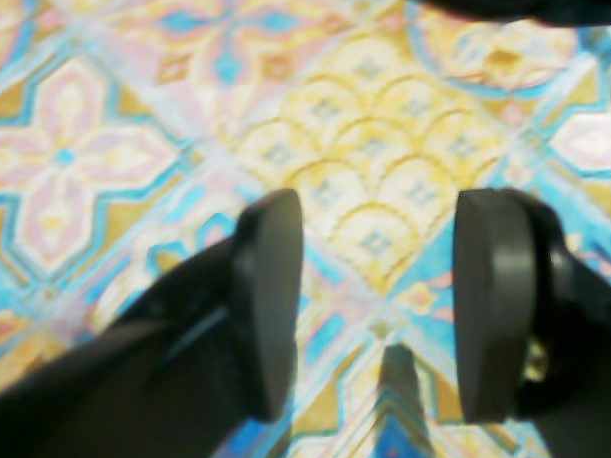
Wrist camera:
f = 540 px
The 3D distance between the spot at pixel (256, 401) and the spot at pixel (365, 173) comes to 5.5 in.
The range from the camera to the spot at pixel (365, 173) is 8.9 in.
From where the picture was taken, the spot at pixel (228, 156) is about 9.1 in away.
